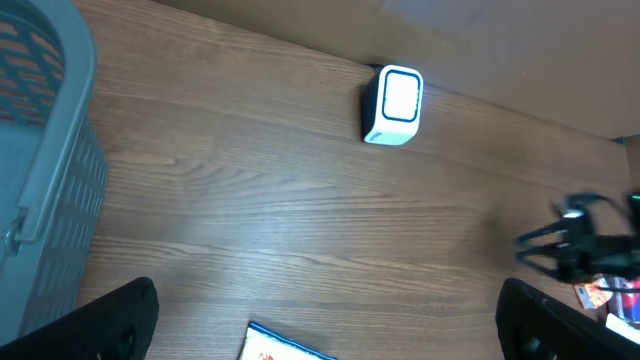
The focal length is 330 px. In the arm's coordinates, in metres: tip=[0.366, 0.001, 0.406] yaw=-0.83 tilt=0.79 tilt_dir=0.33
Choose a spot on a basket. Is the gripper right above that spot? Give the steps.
Basket: pixel (40, 170)
Spot straight below the gripper: (213, 269)
Offset right in the image ≈ -0.127 m
Offset up in the image ≈ 0.062 m
Image right, in the arm's axes = (cos(yaw), sin(yaw)) = (cos(-0.83), sin(-0.83)) = (0.675, -0.738)
Image up, in the arm's axes = (-sin(yaw), cos(yaw)) = (0.738, 0.675)
Move = offset right × image right + offset up × image up = -0.127 × (0.675, -0.738) + 0.062 × (0.738, 0.675) = (-0.040, 0.136) m
Goal = tip + move = (0.366, 0.001) + (-0.040, 0.136) = (0.326, 0.137) m
Length of the move = √((-0.040)² + 0.136²) = 0.142 m
Lined up (within 0.02 m)? 0.142 ≥ 0.02, so no
